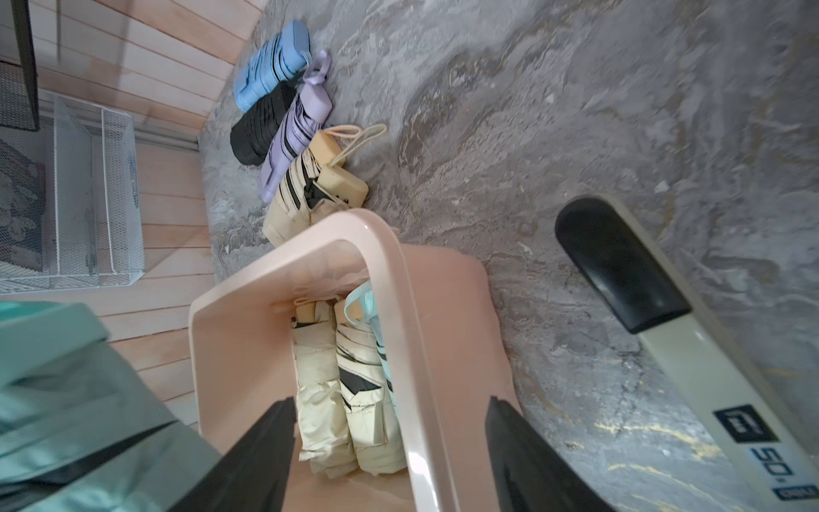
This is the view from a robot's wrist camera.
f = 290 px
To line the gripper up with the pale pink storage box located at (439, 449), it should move 0.7 in to the right and 1.0 in down.
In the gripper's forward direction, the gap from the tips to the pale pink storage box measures 0.2 in.
